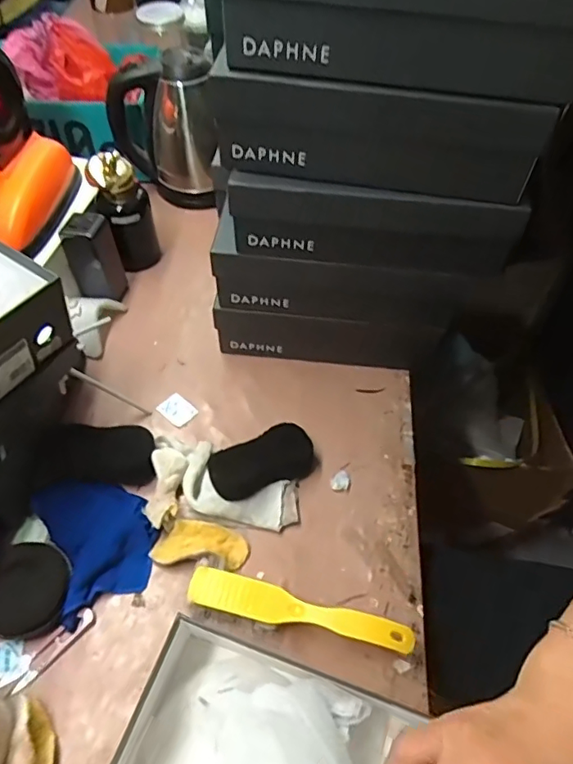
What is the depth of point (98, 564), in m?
0.574
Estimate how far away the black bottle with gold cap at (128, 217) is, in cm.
78.9
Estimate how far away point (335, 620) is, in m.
0.523
